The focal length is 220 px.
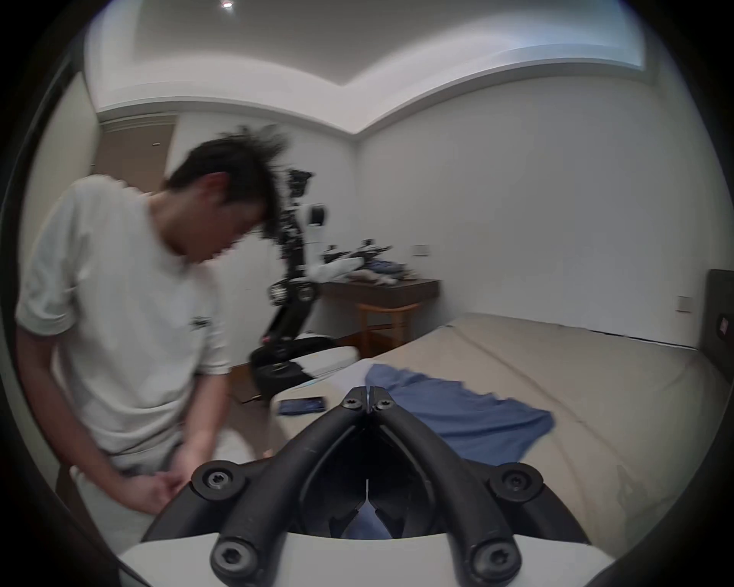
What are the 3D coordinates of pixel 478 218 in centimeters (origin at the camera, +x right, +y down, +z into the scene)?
(80.9, -55.7, 140.2)

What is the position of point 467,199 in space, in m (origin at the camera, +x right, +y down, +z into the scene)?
(0.753, -0.716, 1.427)

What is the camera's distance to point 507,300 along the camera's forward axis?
4.373ft

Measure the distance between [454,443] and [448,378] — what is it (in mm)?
308

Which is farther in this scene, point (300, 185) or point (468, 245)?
point (468, 245)

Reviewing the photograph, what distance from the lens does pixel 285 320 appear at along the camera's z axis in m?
1.225

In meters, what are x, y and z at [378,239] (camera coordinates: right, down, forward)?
(0.114, -0.556, 2.165)

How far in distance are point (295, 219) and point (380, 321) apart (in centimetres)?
104.1

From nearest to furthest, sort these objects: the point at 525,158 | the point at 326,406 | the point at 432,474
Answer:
the point at 432,474 < the point at 326,406 < the point at 525,158

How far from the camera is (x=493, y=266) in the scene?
1.381 metres

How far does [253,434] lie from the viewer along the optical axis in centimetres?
104.3

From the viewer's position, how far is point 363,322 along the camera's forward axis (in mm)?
1640

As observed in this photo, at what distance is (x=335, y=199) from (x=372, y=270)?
993mm

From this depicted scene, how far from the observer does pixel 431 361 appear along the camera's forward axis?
0.833 m

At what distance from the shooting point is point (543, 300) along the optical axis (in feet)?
3.721

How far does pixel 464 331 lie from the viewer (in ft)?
3.783

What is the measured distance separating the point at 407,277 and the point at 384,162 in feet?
3.999

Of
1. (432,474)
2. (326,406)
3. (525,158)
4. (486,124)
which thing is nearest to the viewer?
(432,474)

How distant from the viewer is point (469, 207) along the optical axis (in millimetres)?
1435

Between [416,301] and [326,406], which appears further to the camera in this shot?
[416,301]

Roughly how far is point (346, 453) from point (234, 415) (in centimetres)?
164.8

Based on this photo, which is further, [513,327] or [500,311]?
[500,311]

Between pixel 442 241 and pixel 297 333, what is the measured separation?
1.284 m
